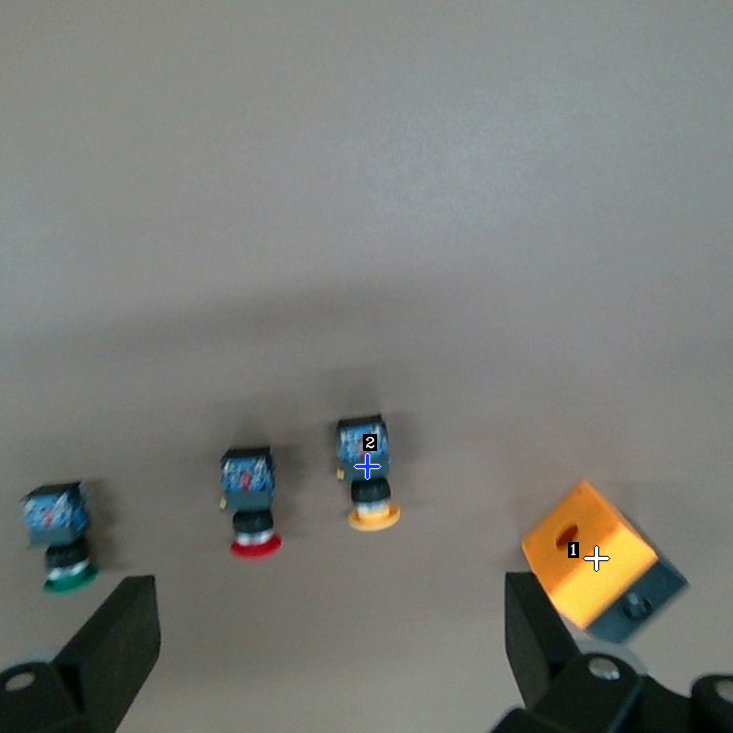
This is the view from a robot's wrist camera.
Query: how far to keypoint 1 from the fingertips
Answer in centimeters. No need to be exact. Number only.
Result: 28
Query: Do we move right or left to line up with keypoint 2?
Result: right
